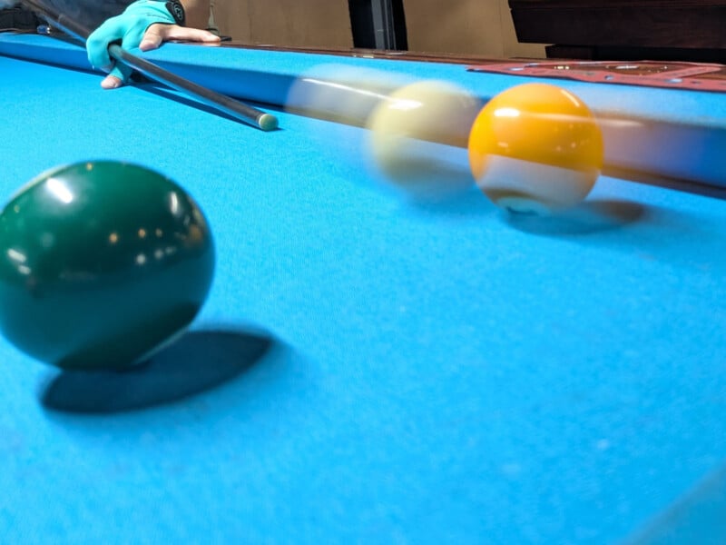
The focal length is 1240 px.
Q1. Checking: how far is the white cue ball at x=424, y=137 from my camera right now?
[1] 66.4 centimeters [2] 197.7 centimeters [3] 114.5 centimeters
A1. 1

Q2. Set the gripper width for the white cue ball at x=424, y=137: how wide is it?
[1] 11.8 centimeters [2] 5.9 centimeters
A2. 2

Q3. I'm curious how wide the orange striped billiard ball at x=535, y=149 is.
[1] 5.5 centimeters [2] 8.5 centimeters
A3. 1

Q4. Tell me the distance between the orange striped billiard ball at x=535, y=149 and the white cue ball at x=424, y=137.
[1] 26.9 centimeters [2] 16.5 centimeters
A4. 2

